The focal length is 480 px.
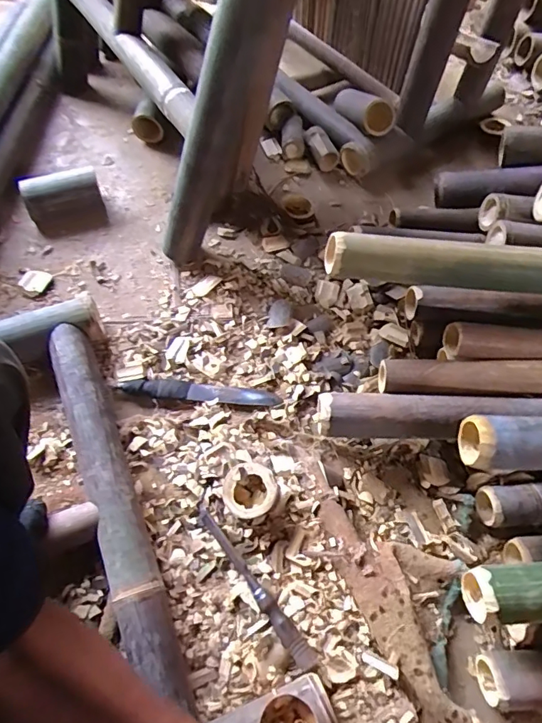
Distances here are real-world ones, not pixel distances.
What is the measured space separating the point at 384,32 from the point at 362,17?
55 mm

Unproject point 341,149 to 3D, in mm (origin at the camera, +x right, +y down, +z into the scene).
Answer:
(151, -455, 1020)

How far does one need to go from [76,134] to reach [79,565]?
0.908 metres

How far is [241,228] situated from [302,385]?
370 millimetres

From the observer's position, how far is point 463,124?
107.3cm

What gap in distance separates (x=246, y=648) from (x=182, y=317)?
0.518 metres

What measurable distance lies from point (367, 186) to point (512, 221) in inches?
12.79

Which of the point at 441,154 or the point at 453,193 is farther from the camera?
the point at 441,154

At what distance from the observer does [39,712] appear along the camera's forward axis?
1.162ft

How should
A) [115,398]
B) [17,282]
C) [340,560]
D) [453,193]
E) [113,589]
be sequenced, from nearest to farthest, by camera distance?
[113,589]
[340,560]
[115,398]
[17,282]
[453,193]

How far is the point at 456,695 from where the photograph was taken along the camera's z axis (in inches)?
24.12

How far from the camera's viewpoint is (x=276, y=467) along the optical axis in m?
0.723

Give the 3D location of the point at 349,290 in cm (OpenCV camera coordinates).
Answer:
(14.6, -13.2, 88.8)

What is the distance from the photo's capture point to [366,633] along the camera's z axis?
0.624 meters

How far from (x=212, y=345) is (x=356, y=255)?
0.298 metres

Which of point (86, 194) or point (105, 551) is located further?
point (86, 194)

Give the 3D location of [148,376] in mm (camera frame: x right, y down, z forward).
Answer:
(-204, 25, 793)

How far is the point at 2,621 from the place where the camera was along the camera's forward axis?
0.340m

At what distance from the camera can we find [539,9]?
1.176m

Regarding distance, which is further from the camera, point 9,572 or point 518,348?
point 518,348

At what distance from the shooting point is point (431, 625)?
0.635m

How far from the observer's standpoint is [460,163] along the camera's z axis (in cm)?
111.7

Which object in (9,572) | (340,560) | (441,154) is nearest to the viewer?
(9,572)
